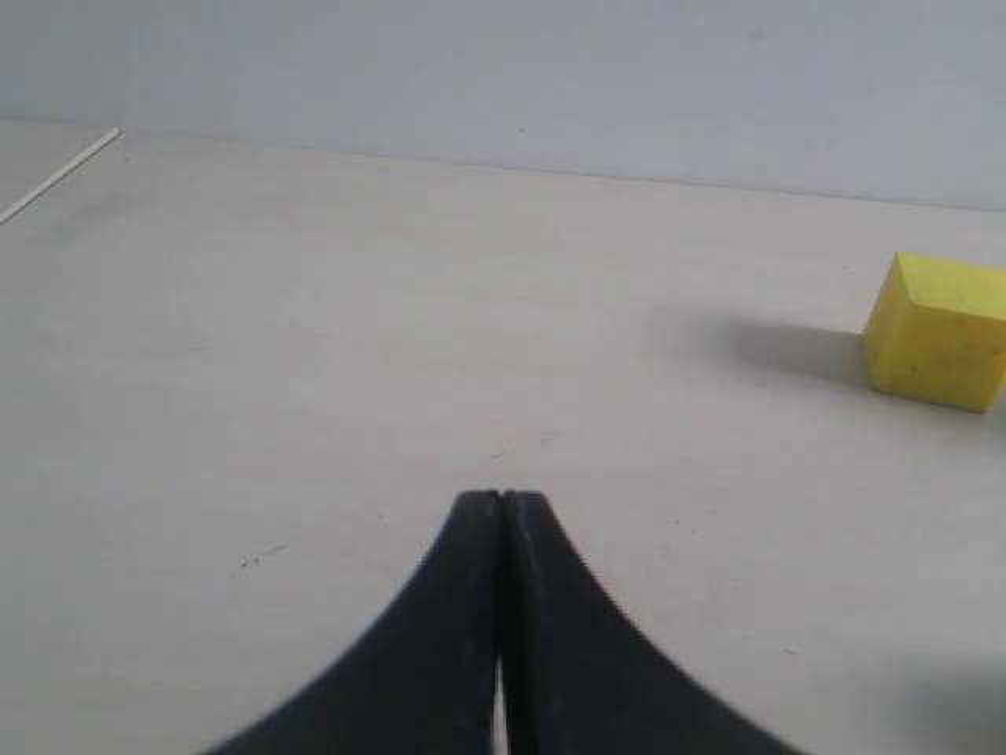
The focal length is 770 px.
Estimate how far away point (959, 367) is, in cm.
42.3
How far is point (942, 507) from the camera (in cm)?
37.2
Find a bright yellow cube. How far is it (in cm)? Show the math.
Location: (934, 337)
Edge pixels: (925, 399), (954, 262)
Apparent span = sqrt((954 - 925)^2 + (399 - 262)^2) = 140 px
Physical span ≈ 8.0 cm
Distance = focal length * physical span / apparent span = 770 * 8.0 / 140 = 44.0 cm
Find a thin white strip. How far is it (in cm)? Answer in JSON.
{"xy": [106, 140], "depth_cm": 66.1}
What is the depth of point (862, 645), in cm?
30.9
